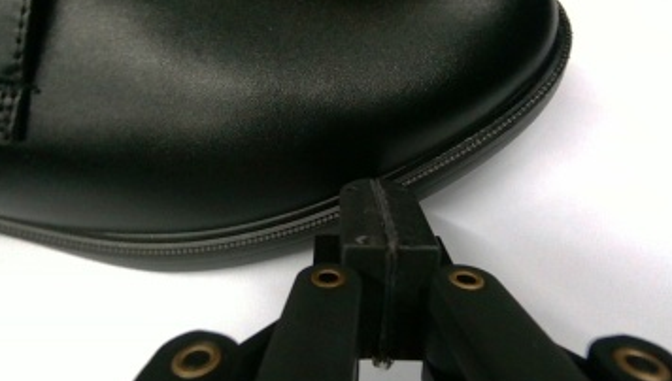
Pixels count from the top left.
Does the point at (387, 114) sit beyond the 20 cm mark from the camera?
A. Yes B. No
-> B
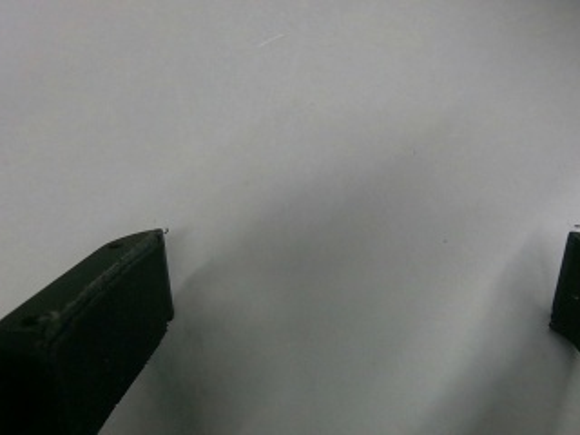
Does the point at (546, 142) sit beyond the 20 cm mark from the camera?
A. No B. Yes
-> A
